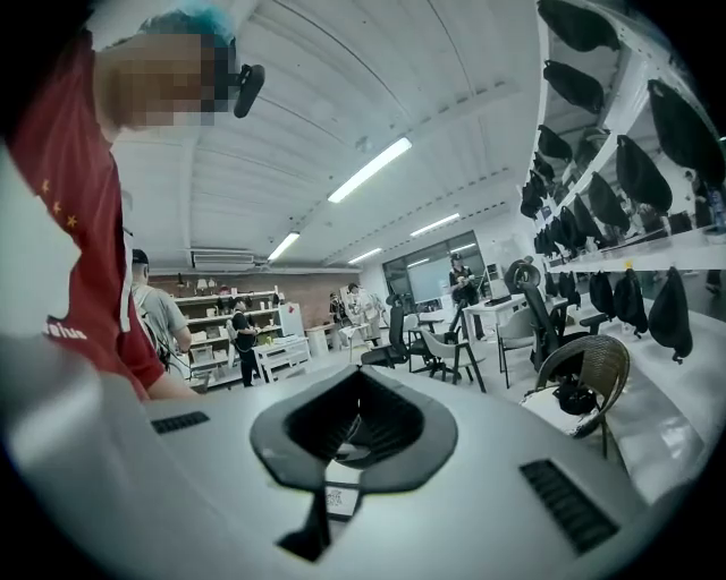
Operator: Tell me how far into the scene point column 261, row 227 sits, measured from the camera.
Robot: 289.7 centimeters
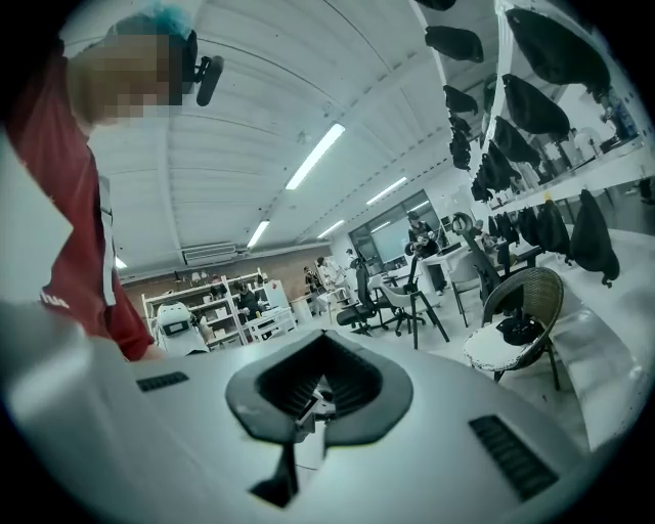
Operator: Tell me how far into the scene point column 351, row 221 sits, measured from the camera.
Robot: 518.5 centimeters
